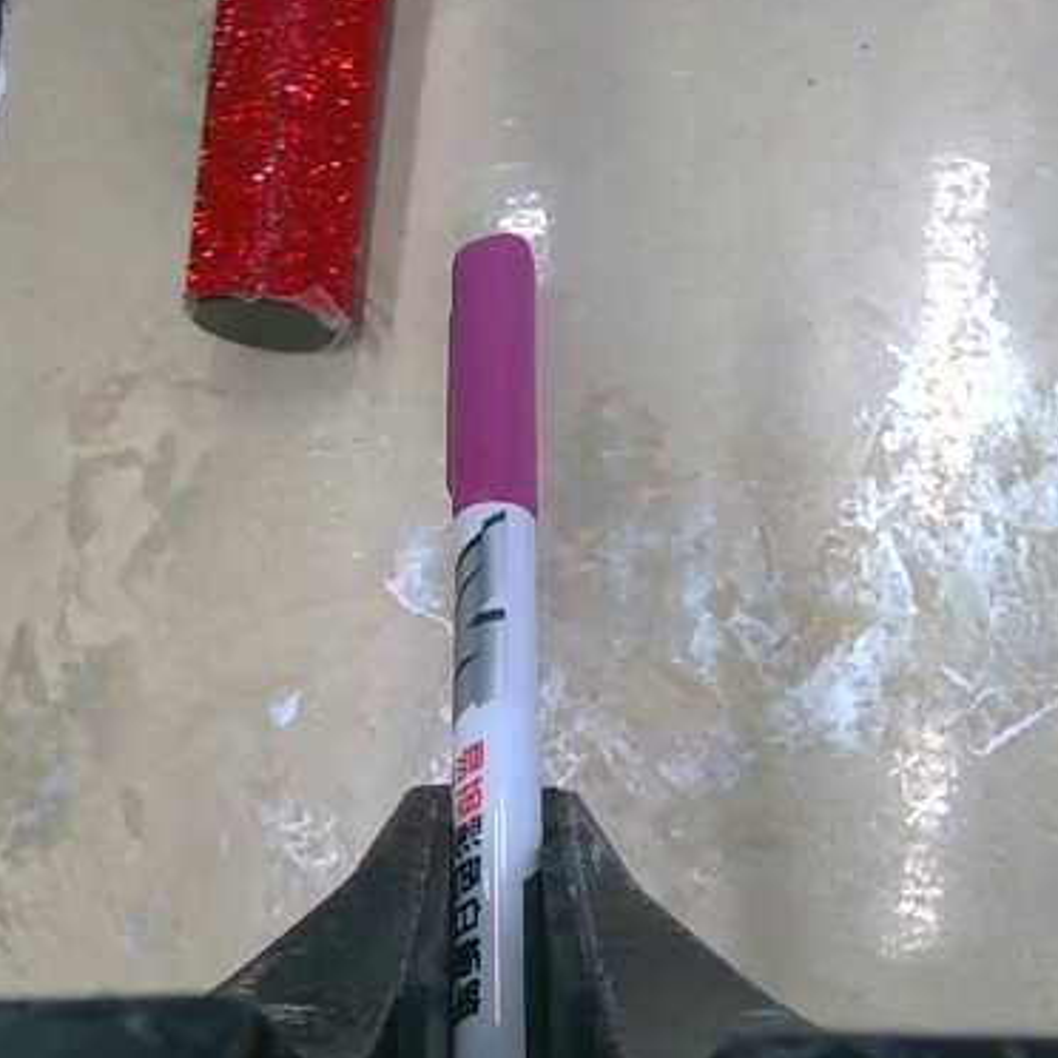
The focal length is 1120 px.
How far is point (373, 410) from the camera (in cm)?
28.1
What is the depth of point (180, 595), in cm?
28.9
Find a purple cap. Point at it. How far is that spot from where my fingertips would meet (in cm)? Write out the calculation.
Where the fingertips would meet: pixel (501, 814), depth ≈ 14.9 cm
Purple cap: pixel (493, 419), depth ≈ 14.0 cm
Ahead = object depth − fingertip depth = 14.0 − 14.9 = -0.9 cm
Right of the fingertips ≈ -0.1 cm
Down from the fingertips ≈ -5.0 cm
Straight-line distance = √(ahead² + right² + down²) = √((-0.9)² + (-0.1)² + (-5.0)²) = 5.1 cm
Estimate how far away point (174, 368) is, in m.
0.295
